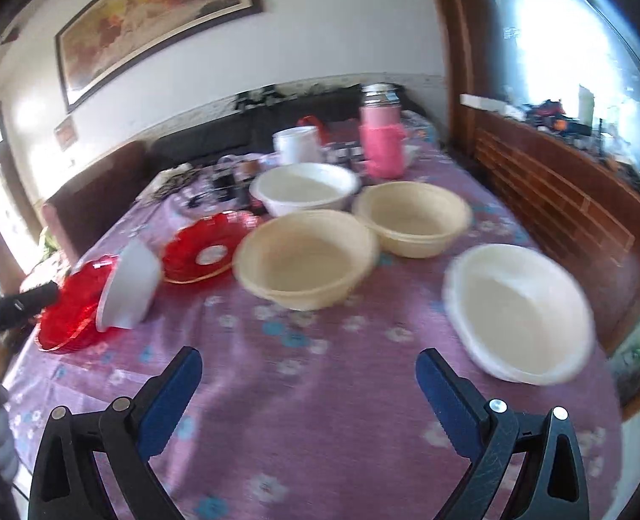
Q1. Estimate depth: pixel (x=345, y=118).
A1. 1355 millimetres

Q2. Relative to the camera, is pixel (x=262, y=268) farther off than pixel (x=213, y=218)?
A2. No

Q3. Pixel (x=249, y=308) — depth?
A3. 273 millimetres

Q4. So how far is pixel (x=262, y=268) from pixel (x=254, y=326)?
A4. 77 millimetres

